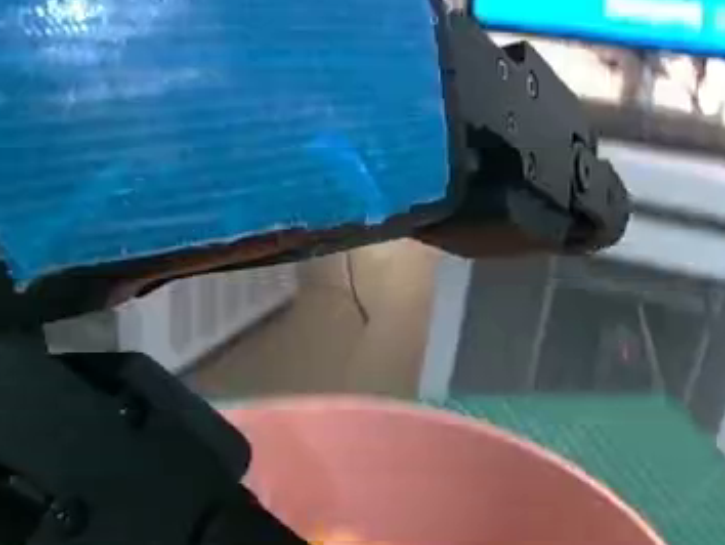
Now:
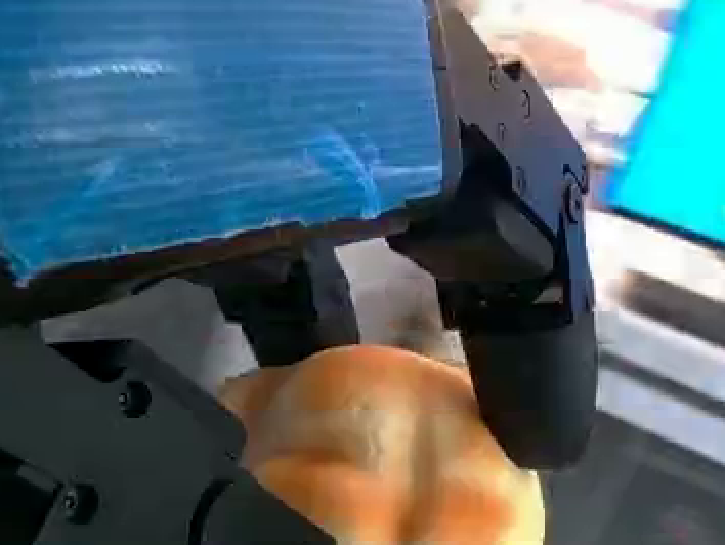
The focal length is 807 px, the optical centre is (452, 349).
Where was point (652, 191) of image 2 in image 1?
out of view
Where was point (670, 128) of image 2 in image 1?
out of view
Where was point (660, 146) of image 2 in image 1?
out of view
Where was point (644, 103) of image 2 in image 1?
out of view
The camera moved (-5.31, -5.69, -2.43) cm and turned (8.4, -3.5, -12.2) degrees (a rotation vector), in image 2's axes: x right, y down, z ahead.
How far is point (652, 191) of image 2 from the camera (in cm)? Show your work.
Same point in image 1: out of view, so can't triangulate
Estimated depth ≈ 113.8 cm
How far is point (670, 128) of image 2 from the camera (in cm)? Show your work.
Same point in image 1: out of view, so can't triangulate
Estimated depth ≈ 110.7 cm
